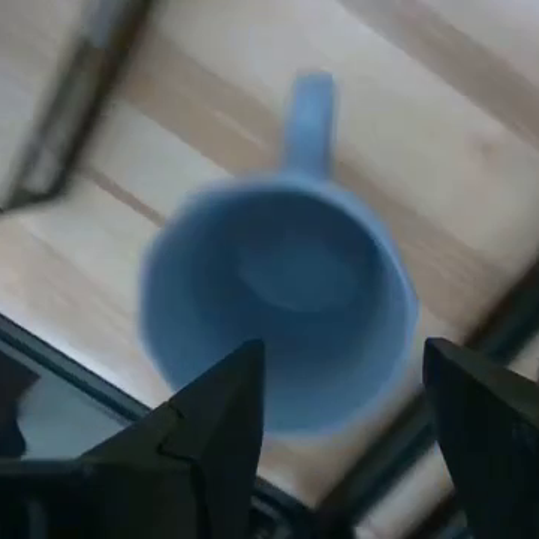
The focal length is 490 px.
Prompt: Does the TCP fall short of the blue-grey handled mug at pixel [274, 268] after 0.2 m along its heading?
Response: no

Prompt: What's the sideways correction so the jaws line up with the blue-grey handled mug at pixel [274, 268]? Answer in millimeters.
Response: 21 mm left, roughly.

